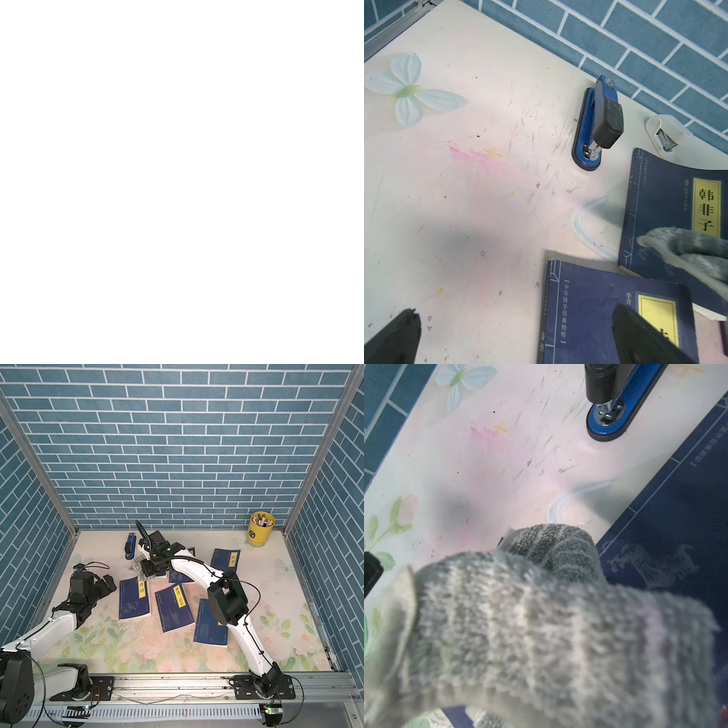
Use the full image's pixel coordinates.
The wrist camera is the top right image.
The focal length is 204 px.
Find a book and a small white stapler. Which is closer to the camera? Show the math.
Book: at (672, 208), depth ≈ 26.8 cm
Small white stapler: at (666, 132), depth ≈ 31.9 cm
Comparison: 26.8 < 31.9
Closer: book
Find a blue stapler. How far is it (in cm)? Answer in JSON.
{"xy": [600, 123], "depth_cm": 23.8}
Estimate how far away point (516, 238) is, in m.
0.210
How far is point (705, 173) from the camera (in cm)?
28.8
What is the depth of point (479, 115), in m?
0.263
